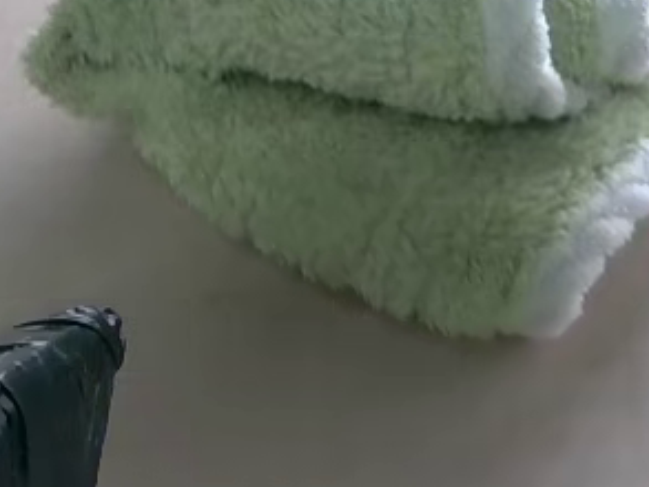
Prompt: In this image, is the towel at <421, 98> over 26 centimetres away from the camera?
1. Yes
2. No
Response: 2.

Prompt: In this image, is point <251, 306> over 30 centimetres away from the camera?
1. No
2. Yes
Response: 1.

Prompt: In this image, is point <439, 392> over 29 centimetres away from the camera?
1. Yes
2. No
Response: 2.

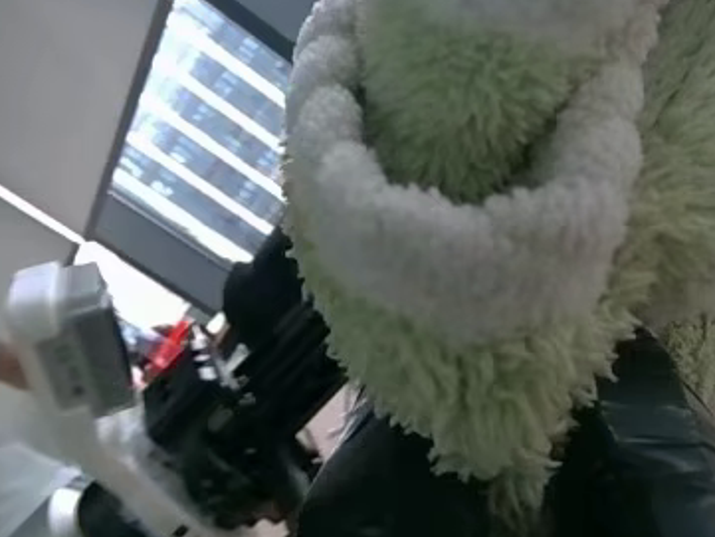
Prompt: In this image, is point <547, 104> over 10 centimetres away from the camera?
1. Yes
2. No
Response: 2.

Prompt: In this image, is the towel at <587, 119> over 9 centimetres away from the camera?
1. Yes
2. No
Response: 2.

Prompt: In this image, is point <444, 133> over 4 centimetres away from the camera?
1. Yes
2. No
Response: 1.

